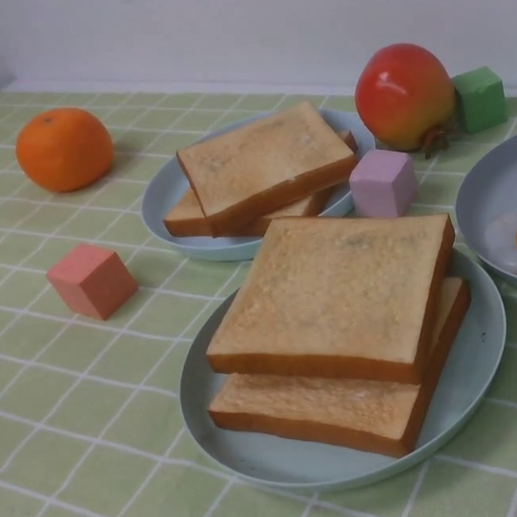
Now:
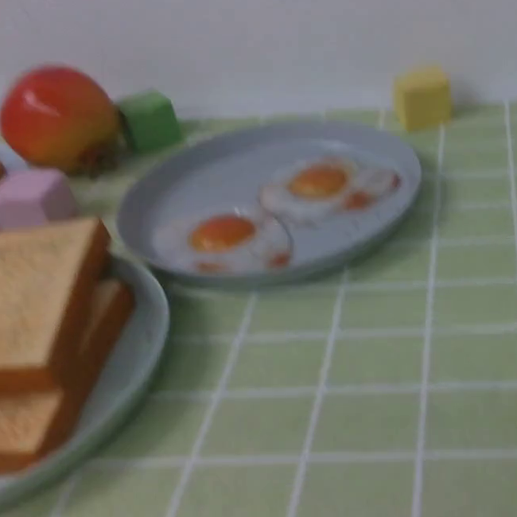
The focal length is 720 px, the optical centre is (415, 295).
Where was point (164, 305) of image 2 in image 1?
[501, 312]
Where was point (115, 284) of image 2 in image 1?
[459, 282]
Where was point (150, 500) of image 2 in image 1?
[489, 504]
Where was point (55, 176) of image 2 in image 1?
[403, 160]
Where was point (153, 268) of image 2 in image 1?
[487, 267]
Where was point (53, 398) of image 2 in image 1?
[414, 393]
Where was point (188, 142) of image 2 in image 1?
[515, 126]
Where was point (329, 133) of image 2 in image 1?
out of view
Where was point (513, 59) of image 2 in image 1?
out of view
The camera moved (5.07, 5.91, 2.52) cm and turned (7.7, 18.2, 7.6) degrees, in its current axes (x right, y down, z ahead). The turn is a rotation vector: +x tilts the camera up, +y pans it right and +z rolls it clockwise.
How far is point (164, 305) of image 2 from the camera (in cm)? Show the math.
Same point in image 1: (501, 312)
Lens distortion: small
Without the rotation = (501, 312) rotated by (-7.7, -18.2, -7.6) degrees = (278, 415)
Disparity in x = 278 − 164 = 114 px
Pixels from centre = 278 − 415 = -137 px
Depth = (focal length × move right − pixels from centre × move ahead) / disparity = (720 × 5.07 − (-137) × 2.52) / 114 = (3650.4 − (-345.24)) / 114 = 3995.64 / 114 = 35.0 cm
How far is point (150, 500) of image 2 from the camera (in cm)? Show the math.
Same point in image 1: (489, 504)
Lens distortion: small
Without the rotation = (489, 504) rotated by (-7.7, -18.2, -7.6) degrees = (292, 621)
Disparity in x = 292 − 150 = 142 px
Pixels from centre = 292 − 415 = -123 px
Depth = (focal length × move right − pixels from centre × move ahead) / disparity = (720 × 5.07 − (-123) × 2.52) / 142 = (3650.4 − (-309.96)) / 142 = 3960.36 / 142 = 27.9 cm
